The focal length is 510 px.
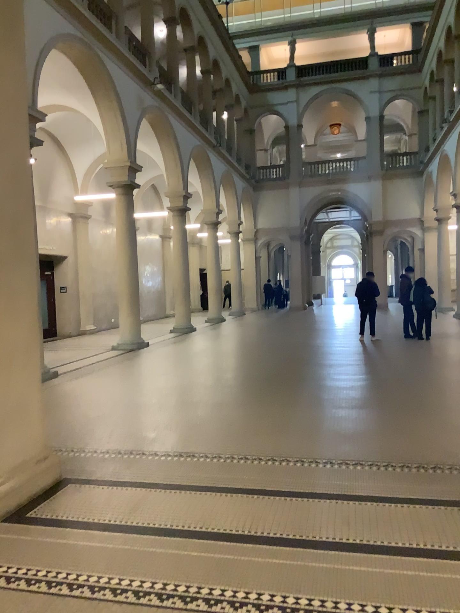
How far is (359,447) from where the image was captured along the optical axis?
14.8ft

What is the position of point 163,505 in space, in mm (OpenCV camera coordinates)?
(-466, 1452, 3586)

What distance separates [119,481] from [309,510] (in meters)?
1.53

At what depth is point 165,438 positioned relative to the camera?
193 inches

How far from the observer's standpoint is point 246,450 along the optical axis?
4574 millimetres

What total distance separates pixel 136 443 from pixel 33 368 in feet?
4.32

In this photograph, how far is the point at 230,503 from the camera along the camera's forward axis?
11.8 ft

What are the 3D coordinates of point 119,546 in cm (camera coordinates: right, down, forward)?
(-65, 147, 302)

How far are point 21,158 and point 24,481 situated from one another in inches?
97.1

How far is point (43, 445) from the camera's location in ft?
13.7

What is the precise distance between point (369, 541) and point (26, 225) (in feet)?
10.8

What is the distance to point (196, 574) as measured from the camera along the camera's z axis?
2707 mm

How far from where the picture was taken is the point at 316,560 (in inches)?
110

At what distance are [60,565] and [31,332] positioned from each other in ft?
5.86

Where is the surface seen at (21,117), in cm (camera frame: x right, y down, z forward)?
(-164, -144, 402)

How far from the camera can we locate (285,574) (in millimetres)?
2672

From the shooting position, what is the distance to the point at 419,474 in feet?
13.0
